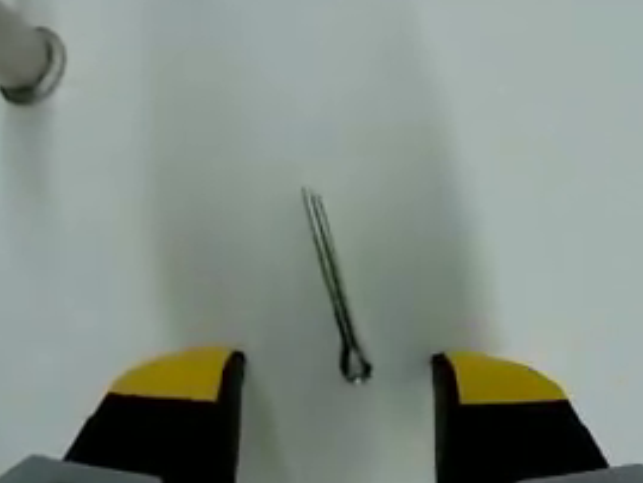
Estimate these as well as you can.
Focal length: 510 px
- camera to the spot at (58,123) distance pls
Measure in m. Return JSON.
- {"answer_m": 0.138}
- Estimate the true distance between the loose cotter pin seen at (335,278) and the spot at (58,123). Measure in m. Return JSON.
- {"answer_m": 0.095}
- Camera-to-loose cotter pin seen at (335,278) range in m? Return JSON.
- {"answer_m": 0.134}
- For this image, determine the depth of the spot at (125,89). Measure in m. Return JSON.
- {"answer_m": 0.138}
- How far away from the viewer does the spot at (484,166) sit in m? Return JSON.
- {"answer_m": 0.135}
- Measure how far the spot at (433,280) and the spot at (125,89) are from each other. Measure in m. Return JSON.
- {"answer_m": 0.104}
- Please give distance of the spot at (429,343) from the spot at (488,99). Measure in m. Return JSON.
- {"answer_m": 0.070}
